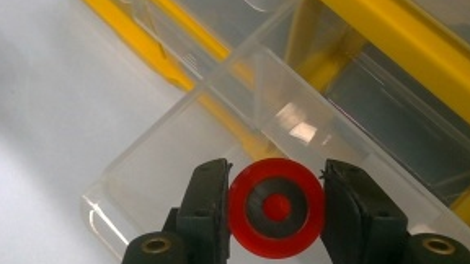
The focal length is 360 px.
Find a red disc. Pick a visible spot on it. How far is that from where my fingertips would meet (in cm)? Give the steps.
Where the fingertips would meet: at (275, 201), depth ~ 11.2 cm
Red disc: at (263, 245), depth ~ 8.7 cm
Forward = object depth - fingertip depth = 8.7 - 11.2 = -2.5 cm
Right of the fingertips ~ -0.5 cm
Down from the fingertips ~ 0.9 cm
Distance = sqrt(forward**2 + right**2 + down**2) = sqrt((-2.5)**2 + (-0.5)**2 + 0.9**2) = 2.7 cm
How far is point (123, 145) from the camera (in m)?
0.315
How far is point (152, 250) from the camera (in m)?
0.070
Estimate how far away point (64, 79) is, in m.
0.327
